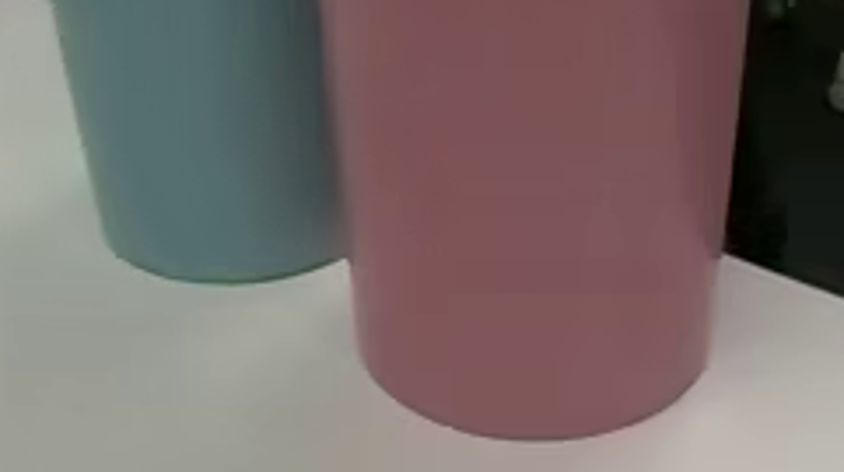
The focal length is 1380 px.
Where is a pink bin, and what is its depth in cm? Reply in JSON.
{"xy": [537, 22], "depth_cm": 42.5}
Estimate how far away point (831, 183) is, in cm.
230.6
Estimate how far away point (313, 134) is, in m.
0.598
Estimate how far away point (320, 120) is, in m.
0.595
